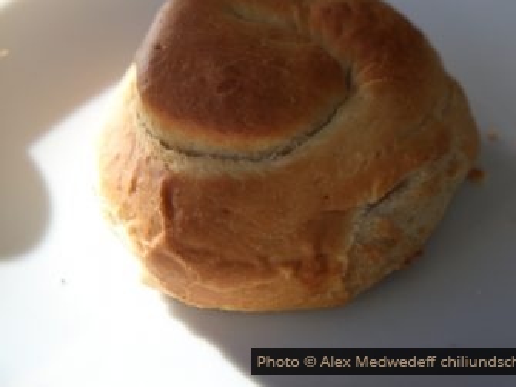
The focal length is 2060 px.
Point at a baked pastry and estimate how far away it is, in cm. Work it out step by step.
Position in the image: (281, 142)
Endpoints: (105, 198), (459, 87)
Size in pixels = sqrt((459 - 105)^2 + (198 - 87)^2) = 371 px
True size: about 7.7 cm
Depth = focal length * true size / size in pixels = 2060 * 7.7 / 371 = 42.8 cm
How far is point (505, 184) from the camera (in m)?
0.446
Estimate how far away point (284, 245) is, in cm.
41.8
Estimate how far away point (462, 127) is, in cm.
44.2
